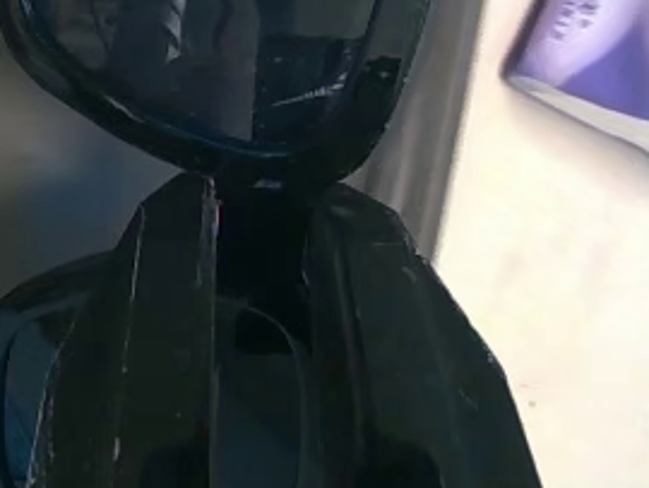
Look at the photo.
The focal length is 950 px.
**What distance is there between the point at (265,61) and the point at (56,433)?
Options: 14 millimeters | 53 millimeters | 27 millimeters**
53 millimeters

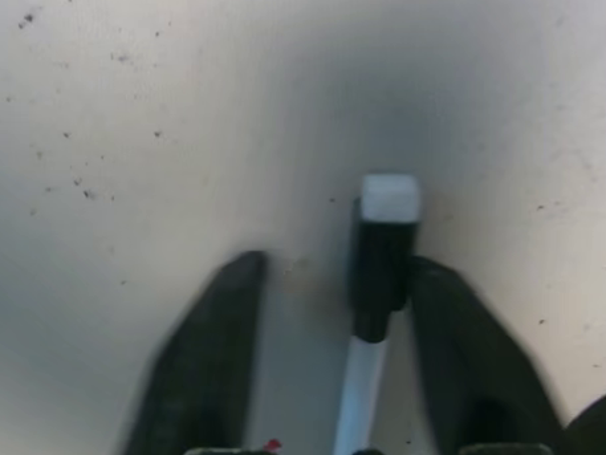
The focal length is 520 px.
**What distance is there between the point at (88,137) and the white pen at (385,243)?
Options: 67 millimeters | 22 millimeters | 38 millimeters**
67 millimeters

